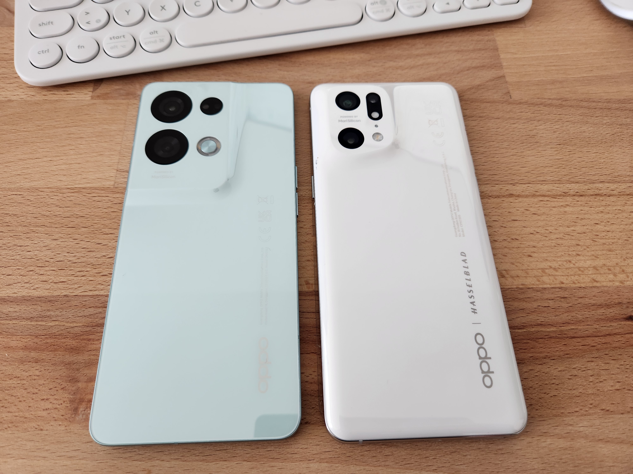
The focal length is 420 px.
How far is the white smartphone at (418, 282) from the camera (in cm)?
18.1
